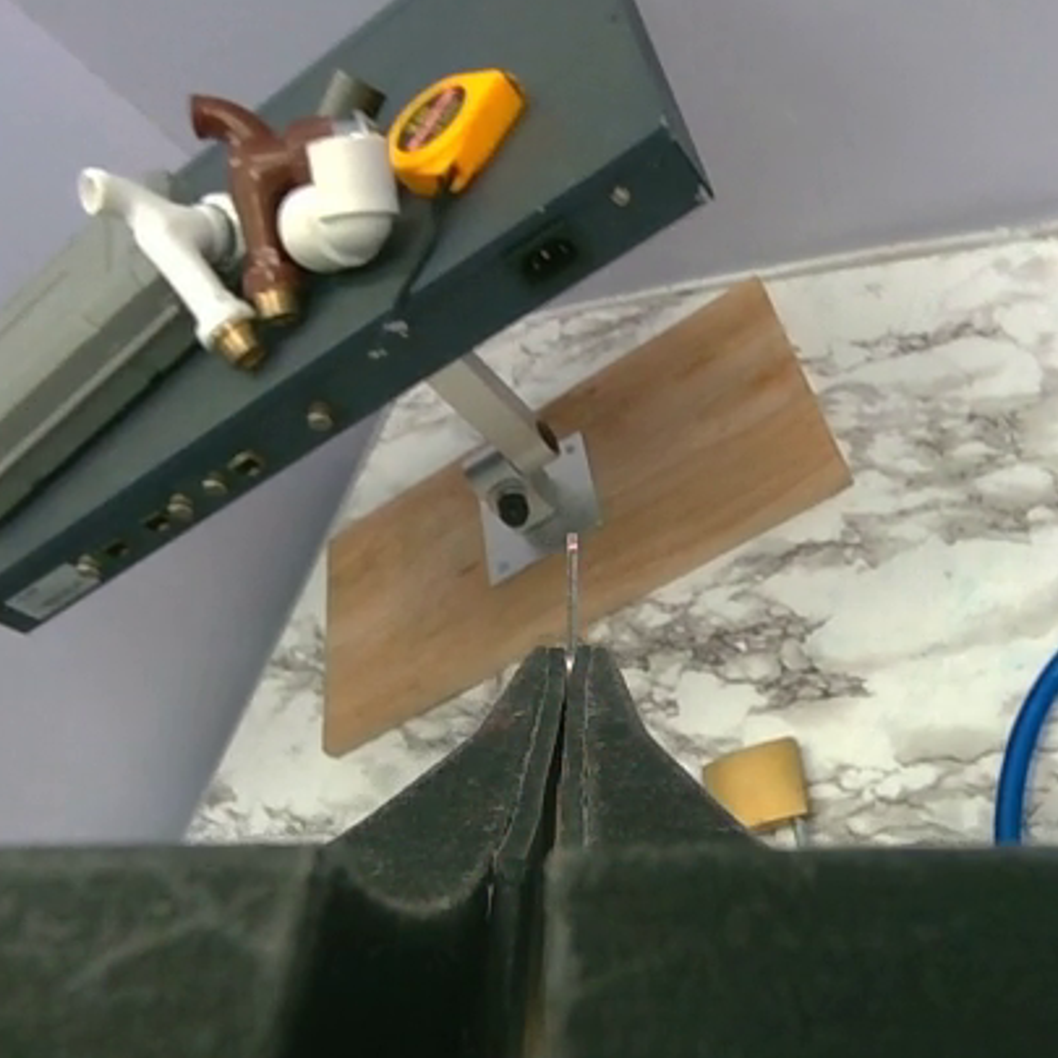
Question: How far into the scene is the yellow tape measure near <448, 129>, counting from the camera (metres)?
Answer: 0.44m

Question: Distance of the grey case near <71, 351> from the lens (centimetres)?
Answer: 49cm

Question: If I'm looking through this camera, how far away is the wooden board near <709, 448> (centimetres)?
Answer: 72cm

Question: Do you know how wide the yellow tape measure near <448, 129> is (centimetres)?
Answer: 6cm

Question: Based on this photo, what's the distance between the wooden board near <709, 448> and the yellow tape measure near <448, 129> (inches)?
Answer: 13in

